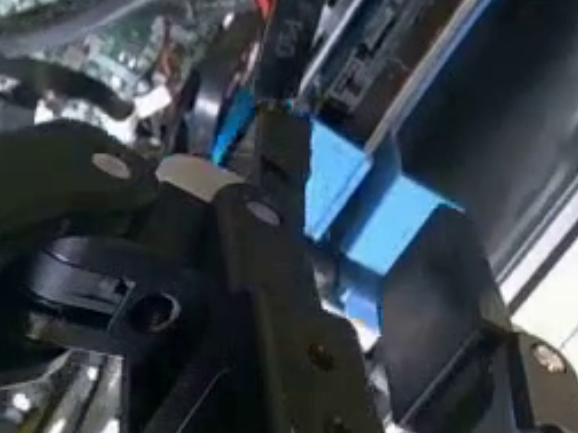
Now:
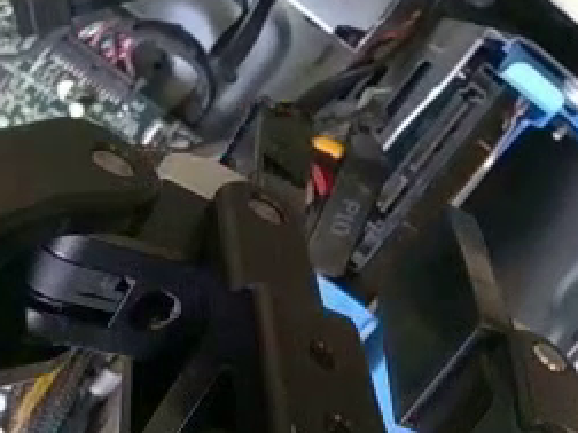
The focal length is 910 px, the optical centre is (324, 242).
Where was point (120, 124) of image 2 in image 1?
out of view
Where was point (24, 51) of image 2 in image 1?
out of view
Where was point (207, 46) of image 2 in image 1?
out of view
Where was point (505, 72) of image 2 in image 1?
out of view
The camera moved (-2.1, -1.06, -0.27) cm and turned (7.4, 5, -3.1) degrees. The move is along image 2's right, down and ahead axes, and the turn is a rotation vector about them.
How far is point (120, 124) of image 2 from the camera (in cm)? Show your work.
Match in image 1: out of view, so can't triangulate
Estimated depth: about 34.5 cm
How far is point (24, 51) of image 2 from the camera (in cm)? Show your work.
Match in image 1: out of view, so can't triangulate
Estimated depth: about 33.3 cm
